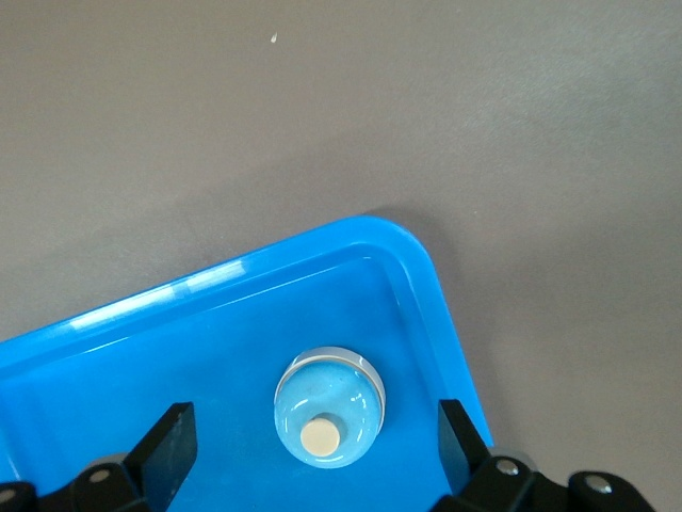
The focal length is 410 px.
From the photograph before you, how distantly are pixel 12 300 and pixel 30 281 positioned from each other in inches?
0.78

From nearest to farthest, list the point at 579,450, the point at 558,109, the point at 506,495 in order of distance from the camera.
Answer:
1. the point at 506,495
2. the point at 558,109
3. the point at 579,450

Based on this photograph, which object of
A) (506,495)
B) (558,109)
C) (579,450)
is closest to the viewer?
(506,495)

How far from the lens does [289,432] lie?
0.701 feet

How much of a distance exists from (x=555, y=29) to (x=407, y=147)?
9.3cm

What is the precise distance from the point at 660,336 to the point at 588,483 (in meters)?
0.168

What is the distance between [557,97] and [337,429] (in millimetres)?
201

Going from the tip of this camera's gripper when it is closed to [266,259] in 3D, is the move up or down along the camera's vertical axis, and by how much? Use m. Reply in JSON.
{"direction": "up", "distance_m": 0.059}

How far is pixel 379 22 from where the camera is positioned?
21.5 cm

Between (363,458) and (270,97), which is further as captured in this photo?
(363,458)

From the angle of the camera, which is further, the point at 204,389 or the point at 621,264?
the point at 204,389

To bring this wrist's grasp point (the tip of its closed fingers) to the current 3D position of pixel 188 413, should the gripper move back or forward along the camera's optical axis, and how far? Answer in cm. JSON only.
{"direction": "back", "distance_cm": 2.1}

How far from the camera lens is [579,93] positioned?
20.8cm

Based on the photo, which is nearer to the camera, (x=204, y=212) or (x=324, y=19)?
(x=324, y=19)

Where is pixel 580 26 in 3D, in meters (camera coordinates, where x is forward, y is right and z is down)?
(0.204, 0.118, -0.116)

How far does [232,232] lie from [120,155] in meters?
0.082

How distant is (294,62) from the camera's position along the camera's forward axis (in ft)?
0.733

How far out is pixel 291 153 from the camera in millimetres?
230

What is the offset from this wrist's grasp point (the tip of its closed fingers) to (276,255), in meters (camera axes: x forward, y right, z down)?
(0.042, -0.023, -0.061)

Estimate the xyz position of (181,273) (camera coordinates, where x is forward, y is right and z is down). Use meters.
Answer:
(0.249, -0.098, 0.010)

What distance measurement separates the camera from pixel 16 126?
24.9 centimetres

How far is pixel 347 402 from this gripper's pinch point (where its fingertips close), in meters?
0.050

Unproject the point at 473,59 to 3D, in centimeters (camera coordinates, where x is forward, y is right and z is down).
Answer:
(21.2, 6.7, -10.3)

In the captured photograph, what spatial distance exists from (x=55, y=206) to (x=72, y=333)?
8.5cm

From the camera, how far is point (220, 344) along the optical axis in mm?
249

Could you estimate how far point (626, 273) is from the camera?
0.217 m

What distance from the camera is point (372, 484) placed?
0.820 ft
